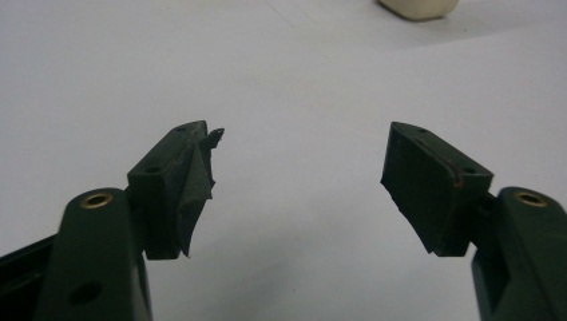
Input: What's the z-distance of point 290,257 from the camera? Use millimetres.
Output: 137 mm from the camera.
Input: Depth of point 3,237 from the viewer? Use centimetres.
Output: Around 13.0 cm.
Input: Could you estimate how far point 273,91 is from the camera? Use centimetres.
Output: Approximately 22.2 cm.
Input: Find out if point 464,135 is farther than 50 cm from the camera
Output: no
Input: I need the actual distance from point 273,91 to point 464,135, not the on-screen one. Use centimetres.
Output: 14.4 cm or so.
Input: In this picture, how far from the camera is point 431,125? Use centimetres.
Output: Approximately 21.5 cm.
